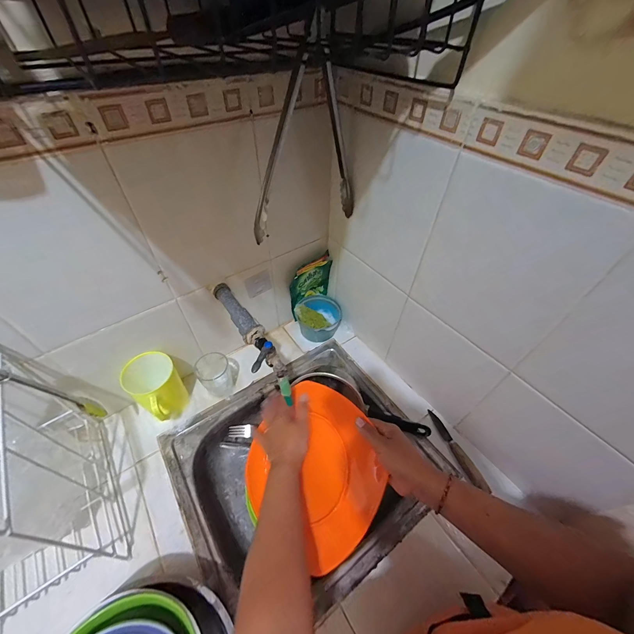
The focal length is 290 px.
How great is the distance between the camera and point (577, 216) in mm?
295

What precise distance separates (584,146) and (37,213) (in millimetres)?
568

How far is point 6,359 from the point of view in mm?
401

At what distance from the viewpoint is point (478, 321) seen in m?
0.442

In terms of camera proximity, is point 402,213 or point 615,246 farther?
point 402,213

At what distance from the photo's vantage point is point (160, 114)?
1.130 ft

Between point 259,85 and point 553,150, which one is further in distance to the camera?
point 259,85

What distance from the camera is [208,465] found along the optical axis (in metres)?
0.611

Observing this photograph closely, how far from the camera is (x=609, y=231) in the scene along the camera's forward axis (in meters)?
0.283

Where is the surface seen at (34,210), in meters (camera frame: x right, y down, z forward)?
(-0.322, -0.122, 0.329)

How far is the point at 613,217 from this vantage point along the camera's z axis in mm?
273

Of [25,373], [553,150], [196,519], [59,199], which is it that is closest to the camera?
[553,150]

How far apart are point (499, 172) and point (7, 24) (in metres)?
0.489

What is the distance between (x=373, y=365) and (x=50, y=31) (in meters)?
0.693

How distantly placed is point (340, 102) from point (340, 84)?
0.072 feet

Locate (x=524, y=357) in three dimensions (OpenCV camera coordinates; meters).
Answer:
(0.297, 0.059, 0.415)

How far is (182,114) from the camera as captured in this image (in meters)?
0.356

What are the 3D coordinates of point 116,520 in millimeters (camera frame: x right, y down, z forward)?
(-335, 339, 481)

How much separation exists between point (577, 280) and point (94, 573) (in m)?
0.770

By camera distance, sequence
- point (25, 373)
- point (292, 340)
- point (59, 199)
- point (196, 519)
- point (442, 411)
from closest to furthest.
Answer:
point (59, 199) < point (25, 373) < point (196, 519) < point (442, 411) < point (292, 340)

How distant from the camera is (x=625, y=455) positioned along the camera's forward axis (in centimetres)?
35.6

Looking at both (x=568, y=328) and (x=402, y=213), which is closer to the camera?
(x=568, y=328)

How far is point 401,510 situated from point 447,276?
407 millimetres
